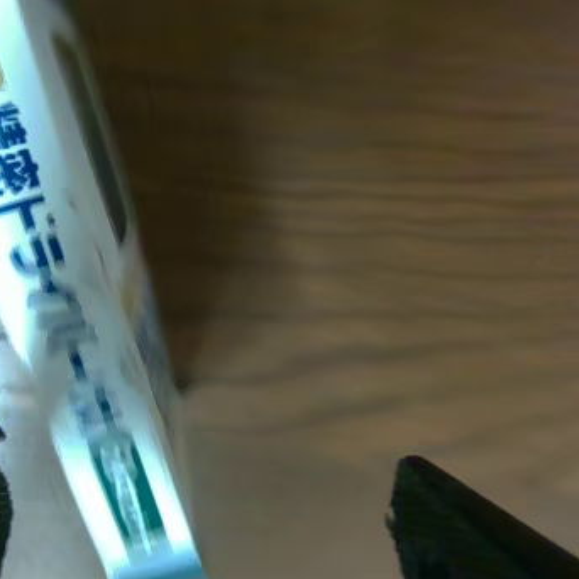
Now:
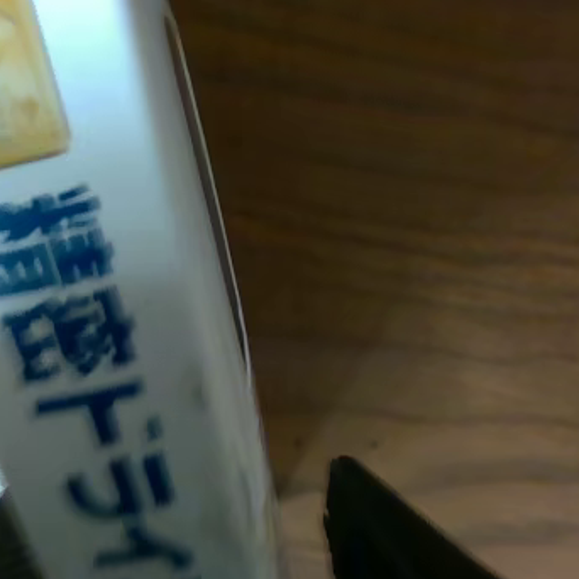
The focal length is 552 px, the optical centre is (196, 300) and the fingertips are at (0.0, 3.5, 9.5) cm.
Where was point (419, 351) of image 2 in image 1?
[270, 265]
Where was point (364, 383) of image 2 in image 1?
[232, 291]
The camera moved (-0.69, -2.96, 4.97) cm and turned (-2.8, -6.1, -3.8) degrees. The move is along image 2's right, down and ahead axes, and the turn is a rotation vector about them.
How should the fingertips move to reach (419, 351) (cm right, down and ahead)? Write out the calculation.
Match in image 1: (270, 265)
Lens distortion: small
Without the rotation = (270, 265) rotated by (2.8, 6.1, 3.8) degrees = (334, 244)
Parallax in y = 244 - 351 = -107 px
Pixels from centre = 244 - 300 = -56 px
Depth = (focal length * move down - pixels from centre * move ahead) / parallax = (552 * (-2.96) - (-56) * 4.97) / (-107) = (-1633.92 - (-278.32)) / (-107) = -1355.6 / (-107) = 12.7 cm
Right of the camera = (x - centre x) * depth / focal length = (419 - 196) * 12.7 / 552 = 5.1 cm
Down from the camera = (y - centre y) * depth / focal length = (351 - 300) * 12.7 / 552 = 1.2 cm
Offset = (right, down, depth) - fingertips = (5.1, 1.2, 12.7) - (0.0, 3.5, 9.5) = (5.1, -2.3, 3.2) cm
Between the fingers? no
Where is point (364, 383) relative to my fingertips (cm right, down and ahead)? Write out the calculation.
Match in image 1: (232, 291)
Lens distortion: small
Without the rotation = (232, 291) rotated by (2.8, 6.1, 3.8) degrees = (293, 268)
Parallax in y = 268 - 383 = -115 px
Pixels from centre = 268 - 300 = -32 px
Depth = (focal length * move down - pixels from centre * move ahead) / parallax = (552 * (-2.96) - (-32) * 4.97) / (-115) = (-1633.92 - (-159.04)) / (-115) = -1474.88 / (-115) = 12.8 cm
Right of the camera = (x - centre x) * depth / focal length = (364 - 196) * 12.8 / 552 = 3.9 cm
Down from the camera = (y - centre y) * depth / focal length = (383 - 300) * 12.8 / 552 = 1.9 cm
Offset = (right, down, depth) - fingertips = (3.9, 1.9, 12.8) - (0.0, 3.5, 9.5) = (3.9, -1.6, 3.3) cm
Between the fingers? no
